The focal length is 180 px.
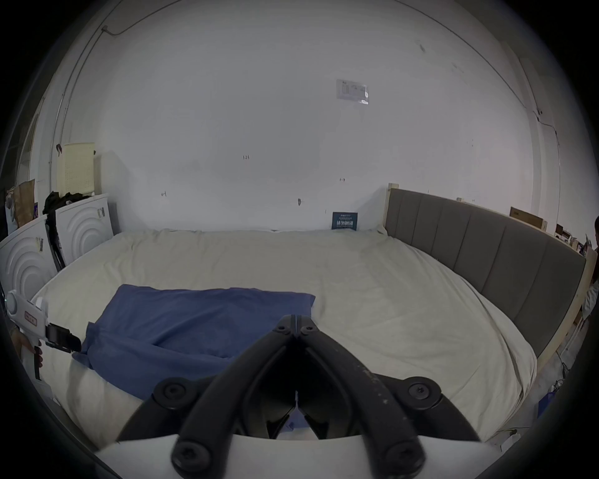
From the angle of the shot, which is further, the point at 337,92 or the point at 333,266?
the point at 337,92

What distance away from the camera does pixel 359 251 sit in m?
0.781

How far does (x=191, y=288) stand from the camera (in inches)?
18.80

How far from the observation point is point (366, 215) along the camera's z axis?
116.9 centimetres

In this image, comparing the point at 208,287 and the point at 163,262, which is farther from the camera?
the point at 163,262

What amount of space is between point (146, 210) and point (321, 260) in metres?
1.351

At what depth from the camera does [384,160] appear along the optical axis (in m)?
1.046

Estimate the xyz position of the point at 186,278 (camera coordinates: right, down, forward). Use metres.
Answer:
(-0.394, 0.133, 0.523)

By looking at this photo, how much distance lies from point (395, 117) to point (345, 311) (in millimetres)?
1297

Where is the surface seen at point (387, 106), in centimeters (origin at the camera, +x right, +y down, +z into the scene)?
(61.6, -93.7, 90.9)

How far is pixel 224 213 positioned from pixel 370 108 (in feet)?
4.014

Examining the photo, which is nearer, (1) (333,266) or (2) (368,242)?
(1) (333,266)

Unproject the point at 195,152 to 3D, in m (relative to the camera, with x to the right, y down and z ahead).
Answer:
(-0.685, -0.574, 0.942)

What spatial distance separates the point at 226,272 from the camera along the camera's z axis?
0.589 meters

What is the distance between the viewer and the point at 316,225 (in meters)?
1.169

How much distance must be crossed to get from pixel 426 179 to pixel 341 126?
78.3 cm

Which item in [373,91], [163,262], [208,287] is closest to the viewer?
[208,287]

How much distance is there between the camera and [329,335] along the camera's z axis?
1.165 feet

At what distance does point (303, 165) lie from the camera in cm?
103.5

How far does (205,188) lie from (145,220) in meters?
0.629

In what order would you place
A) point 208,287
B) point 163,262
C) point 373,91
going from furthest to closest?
1. point 373,91
2. point 163,262
3. point 208,287

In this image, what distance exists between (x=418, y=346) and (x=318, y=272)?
399mm

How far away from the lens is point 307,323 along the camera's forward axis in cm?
9.6
